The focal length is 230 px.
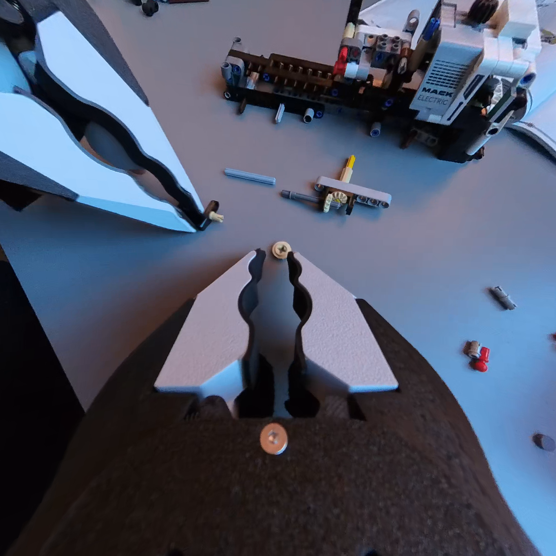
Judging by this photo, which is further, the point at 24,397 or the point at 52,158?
the point at 24,397

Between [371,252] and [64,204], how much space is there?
0.735 feet

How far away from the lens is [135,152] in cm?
12.7

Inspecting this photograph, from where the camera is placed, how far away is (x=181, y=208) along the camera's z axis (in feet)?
0.521

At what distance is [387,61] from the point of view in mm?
158

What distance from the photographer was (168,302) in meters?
0.151

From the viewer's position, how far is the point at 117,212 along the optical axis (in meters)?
0.124

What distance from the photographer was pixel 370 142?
0.193 metres

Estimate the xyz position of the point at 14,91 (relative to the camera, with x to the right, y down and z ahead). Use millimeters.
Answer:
(-105, -74, 93)

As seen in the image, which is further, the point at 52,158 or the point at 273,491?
the point at 52,158

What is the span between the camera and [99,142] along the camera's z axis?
0.136 m

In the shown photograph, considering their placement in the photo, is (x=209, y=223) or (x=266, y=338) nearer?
(x=266, y=338)

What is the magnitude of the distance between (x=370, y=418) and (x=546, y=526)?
0.528ft

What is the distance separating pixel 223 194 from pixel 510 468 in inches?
9.50

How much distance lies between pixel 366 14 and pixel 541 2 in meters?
0.175

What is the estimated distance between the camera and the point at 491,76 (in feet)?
0.504

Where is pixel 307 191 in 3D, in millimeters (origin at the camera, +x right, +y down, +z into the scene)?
(22, -66, 178)
